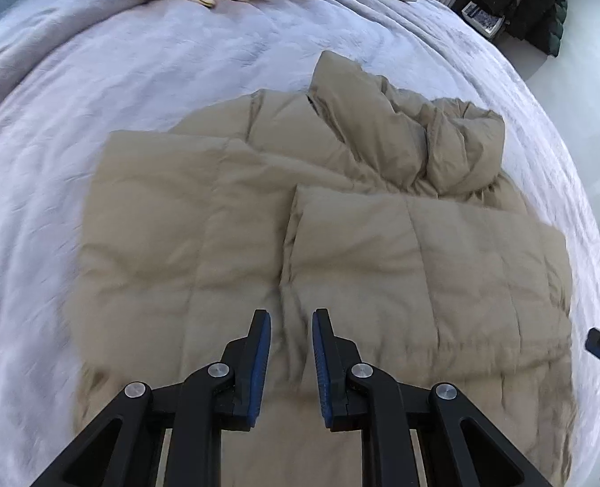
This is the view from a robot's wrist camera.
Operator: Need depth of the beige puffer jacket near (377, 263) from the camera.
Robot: Its depth is about 6.8 in.
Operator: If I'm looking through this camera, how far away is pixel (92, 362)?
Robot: It's roughly 4.7 in from the lens.
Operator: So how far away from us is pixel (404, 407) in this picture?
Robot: 2.5 in, roughly.
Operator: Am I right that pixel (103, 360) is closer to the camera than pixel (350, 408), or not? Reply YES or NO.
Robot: NO
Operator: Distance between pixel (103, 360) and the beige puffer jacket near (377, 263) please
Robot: Straight line: 7.2 in.
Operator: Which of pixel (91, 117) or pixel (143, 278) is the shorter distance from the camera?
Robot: Pixel (143, 278) is the nearer one.
